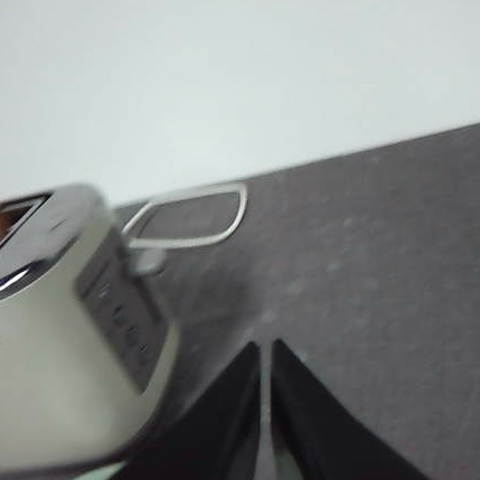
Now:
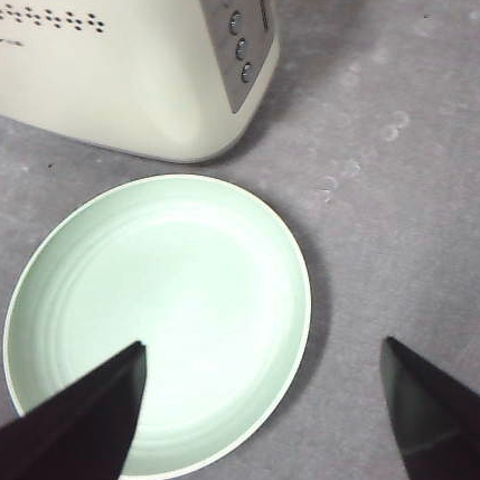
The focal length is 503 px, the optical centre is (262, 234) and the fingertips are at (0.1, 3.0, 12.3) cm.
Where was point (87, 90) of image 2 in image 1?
out of view
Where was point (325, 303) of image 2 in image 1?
out of view
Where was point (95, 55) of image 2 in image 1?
out of view
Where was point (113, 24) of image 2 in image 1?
[3, 338]
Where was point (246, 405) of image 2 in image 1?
out of view
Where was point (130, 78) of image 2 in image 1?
[28, 384]
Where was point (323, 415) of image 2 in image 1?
out of view
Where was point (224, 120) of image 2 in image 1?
[131, 401]
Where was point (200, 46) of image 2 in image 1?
[88, 339]
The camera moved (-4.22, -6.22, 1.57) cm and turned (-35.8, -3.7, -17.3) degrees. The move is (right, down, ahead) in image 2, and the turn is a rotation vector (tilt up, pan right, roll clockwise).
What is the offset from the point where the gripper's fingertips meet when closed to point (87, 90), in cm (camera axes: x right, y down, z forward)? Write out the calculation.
Match in image 1: out of view, so can't triangulate
Estimated depth ≈ 32.7 cm
Right of the camera = (x - centre x) · depth / focal length = (87 - 262) · 32.7 / 503 = -11.4 cm
Down from the camera = (y - centre y) · depth / focal length = (90 - 234) · 32.7 / 503 = -9.4 cm
Offset = (right, down, depth) - fingertips = (-11.4, -9.4, 32.7) - (0.1, 3.0, 12.3) = (-11.5, -12.4, 20.4) cm
If I closed now, would that point be between the fingertips? no
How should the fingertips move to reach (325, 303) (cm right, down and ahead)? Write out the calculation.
Match in image 1: out of view, so can't triangulate
Estimated depth ≈ 33.5 cm
Right of the camera = (x - centre x) · depth / focal length = (325 - 262) · 33.5 / 503 = 4.2 cm
Down from the camera = (y - centre y) · depth / focal length = (303 - 234) · 33.5 / 503 = 4.6 cm
Offset = (right, down, depth) - fingertips = (4.2, 4.6, 33.5) - (0.1, 3.0, 12.3) = (4.1, 1.6, 21.2) cm
If I closed now, would that point be between the fingertips? no
